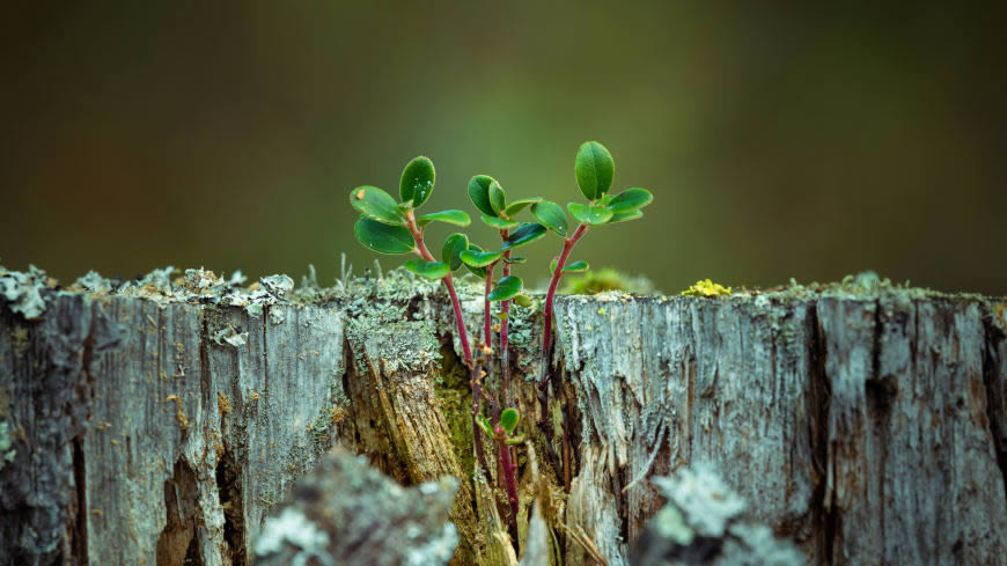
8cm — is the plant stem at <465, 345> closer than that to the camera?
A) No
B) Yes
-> A)
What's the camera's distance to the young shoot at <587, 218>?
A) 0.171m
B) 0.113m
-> A)
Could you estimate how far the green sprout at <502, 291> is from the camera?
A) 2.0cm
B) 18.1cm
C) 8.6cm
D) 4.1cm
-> B)
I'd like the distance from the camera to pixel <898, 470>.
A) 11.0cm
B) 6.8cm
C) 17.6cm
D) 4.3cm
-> C)
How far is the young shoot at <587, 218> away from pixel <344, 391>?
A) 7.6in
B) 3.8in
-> B)
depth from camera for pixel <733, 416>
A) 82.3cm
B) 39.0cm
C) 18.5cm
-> C)
